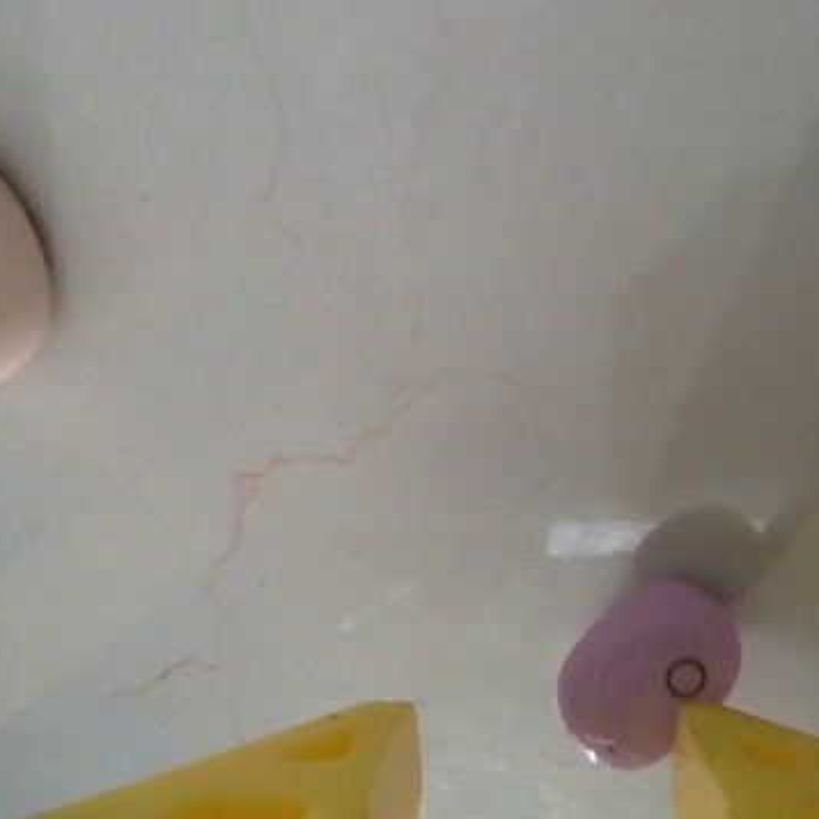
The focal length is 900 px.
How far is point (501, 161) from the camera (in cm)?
8.9
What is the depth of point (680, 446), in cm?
9.4
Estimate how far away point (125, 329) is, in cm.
12.7
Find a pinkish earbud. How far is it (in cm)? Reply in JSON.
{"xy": [664, 650], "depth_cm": 8.5}
